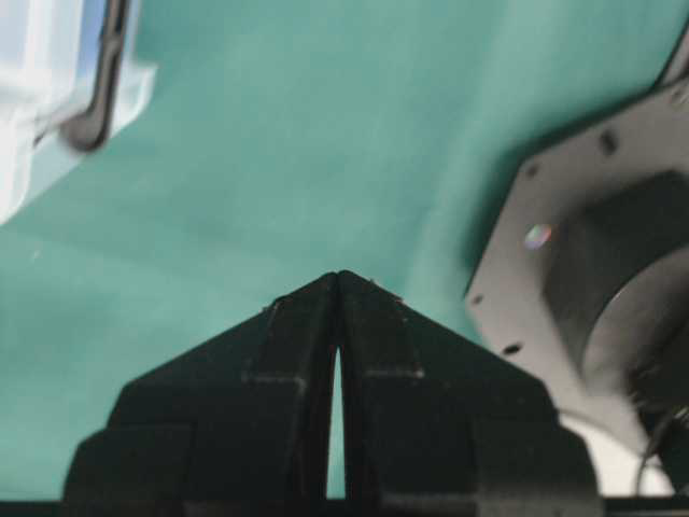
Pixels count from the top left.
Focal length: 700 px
[request] What's the range from the camera to the spot at (516, 395)? Answer in a sentence.
[reply] It's roughly 8.6 centimeters from the lens.
[request] Which is the more distant of the spot at (476, 149) and the spot at (648, 285)? Answer in a sentence.
[reply] That would be the spot at (476, 149).
[request] Tell me if the spot at (180, 346) is farther away than the spot at (134, 49). True or false?
[reply] true
[request] Tell me the distance from the camera to the spot at (501, 119). Tell me briefly.
[reply] 38.0 centimeters from the camera.
[request] Let me know the depth of the spot at (268, 66). Tell me briefly.
[reply] Roughly 37.7 centimeters from the viewpoint.
